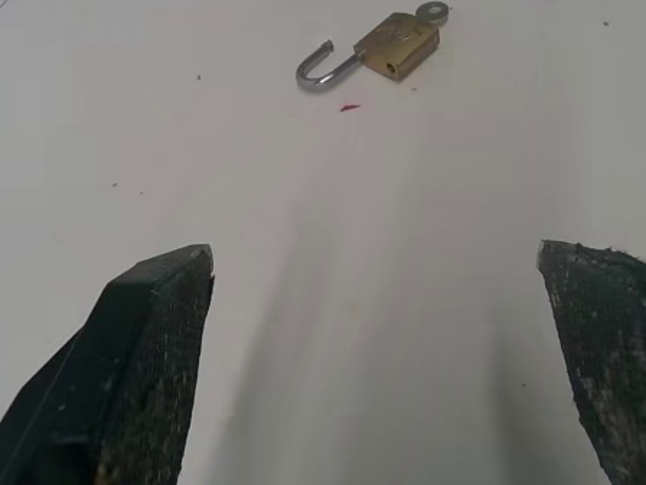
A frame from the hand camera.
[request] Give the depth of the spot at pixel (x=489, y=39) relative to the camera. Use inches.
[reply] 8.0 inches
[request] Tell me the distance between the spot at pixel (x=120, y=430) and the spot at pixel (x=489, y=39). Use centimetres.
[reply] 18.8 centimetres
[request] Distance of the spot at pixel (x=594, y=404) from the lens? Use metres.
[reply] 0.084 metres
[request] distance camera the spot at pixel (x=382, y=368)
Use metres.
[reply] 0.155 metres
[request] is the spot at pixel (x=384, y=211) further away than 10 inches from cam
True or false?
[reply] false
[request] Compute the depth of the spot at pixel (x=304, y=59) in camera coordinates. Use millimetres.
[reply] 220 millimetres
